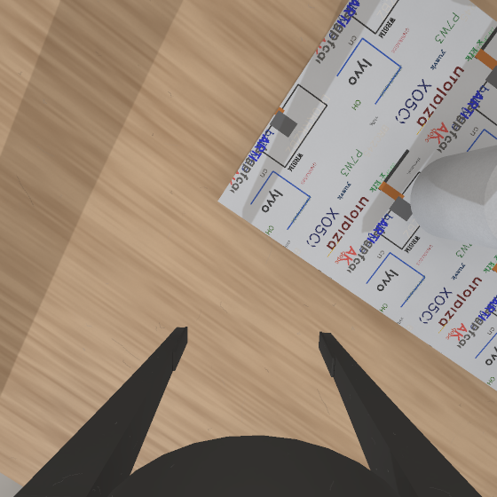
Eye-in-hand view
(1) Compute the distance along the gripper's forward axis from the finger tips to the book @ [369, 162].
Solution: 3.9 cm in the pointing direction.
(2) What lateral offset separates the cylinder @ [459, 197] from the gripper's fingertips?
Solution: That's 8.5 cm right.
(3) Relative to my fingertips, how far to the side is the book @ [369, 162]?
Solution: About 6.2 cm right, I think.
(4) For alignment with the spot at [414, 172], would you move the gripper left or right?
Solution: Right, I think.
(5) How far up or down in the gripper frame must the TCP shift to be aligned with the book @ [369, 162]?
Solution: That's 8.2 cm up, gripper frame.
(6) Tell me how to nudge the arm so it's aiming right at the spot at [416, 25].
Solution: Move 8.2 cm right and 14.9 cm up.
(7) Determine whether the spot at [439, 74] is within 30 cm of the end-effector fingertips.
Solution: yes
